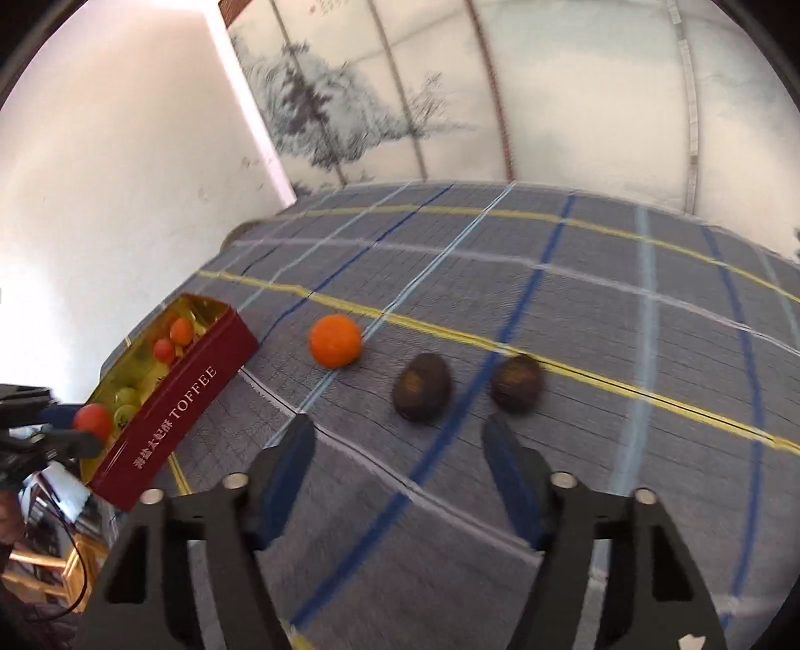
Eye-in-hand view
1. If a cloth were dragged sideways across the view toward the right, which would be the final one it met, the orange fruit near column 334, row 337 or the red fruit near column 162, row 350?
the orange fruit
2. From the camera's view, which side of the red fruit near column 162, row 350 should I push, right or left, to slide it toward the orange fruit near column 334, row 337?
left
3. Would the dark brown fruit near column 423, row 387 need a longer hook than the red fruit near column 162, row 350 to pull it in to the camera?
no
4. Of the red fruit near column 162, row 350 and the dark brown fruit near column 423, row 387, is the dark brown fruit near column 423, row 387 the one that isn't nearer the camera?
no
